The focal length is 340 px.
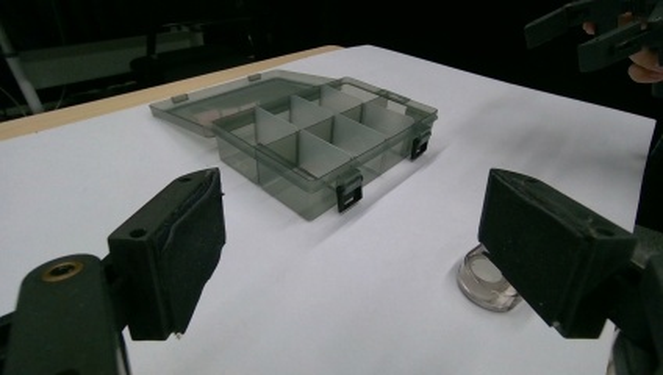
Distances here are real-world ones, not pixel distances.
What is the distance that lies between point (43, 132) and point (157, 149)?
0.126 meters

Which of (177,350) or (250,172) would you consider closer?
(177,350)

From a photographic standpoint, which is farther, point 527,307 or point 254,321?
point 527,307

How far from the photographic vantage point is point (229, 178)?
0.307 meters

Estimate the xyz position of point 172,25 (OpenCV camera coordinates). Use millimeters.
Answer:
(-672, -686, 1425)

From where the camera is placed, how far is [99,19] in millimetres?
1504

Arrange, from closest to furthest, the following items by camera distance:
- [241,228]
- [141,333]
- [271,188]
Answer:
1. [141,333]
2. [241,228]
3. [271,188]

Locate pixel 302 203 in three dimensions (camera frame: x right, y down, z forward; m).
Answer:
(-0.023, 0.013, 0.265)

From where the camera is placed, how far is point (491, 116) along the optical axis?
46.9cm

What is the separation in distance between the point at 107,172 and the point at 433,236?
0.940 ft

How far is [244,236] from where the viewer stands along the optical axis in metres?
0.250

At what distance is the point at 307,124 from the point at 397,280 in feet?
0.654

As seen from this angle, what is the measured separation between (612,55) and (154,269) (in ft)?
1.123

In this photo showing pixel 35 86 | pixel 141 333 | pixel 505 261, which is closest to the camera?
pixel 141 333

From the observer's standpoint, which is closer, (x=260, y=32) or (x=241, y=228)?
(x=241, y=228)

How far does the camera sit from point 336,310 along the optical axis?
207mm

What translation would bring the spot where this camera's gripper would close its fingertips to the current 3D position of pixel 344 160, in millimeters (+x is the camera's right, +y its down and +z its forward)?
(6, -18, 172)

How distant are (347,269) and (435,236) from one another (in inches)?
3.12

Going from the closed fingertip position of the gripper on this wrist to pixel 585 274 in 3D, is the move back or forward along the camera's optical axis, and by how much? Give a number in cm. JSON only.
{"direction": "back", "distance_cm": 3.7}

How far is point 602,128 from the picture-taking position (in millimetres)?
464

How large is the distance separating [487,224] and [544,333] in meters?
0.154

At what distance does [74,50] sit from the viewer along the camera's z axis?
1.453 m

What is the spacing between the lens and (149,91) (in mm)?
501

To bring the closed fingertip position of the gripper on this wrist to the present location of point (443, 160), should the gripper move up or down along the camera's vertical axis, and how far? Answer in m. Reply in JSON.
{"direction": "up", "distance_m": 0.025}

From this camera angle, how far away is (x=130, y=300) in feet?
0.230

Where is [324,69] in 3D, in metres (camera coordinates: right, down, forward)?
(-0.012, -0.200, 0.573)

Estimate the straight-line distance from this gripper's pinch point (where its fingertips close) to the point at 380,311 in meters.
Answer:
0.132
